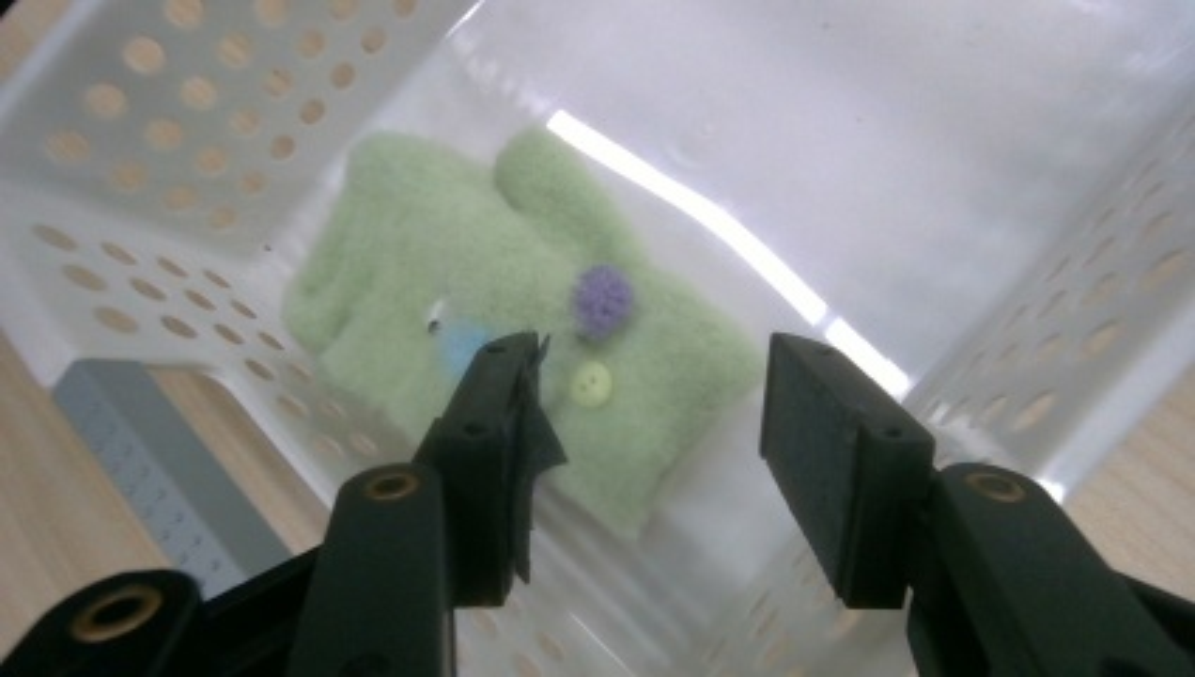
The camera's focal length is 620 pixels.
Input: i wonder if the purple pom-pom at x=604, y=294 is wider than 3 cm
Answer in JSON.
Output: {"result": false}
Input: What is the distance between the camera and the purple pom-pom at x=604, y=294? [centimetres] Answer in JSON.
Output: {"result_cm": 16.4}
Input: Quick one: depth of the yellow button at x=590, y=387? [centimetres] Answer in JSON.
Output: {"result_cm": 16.2}
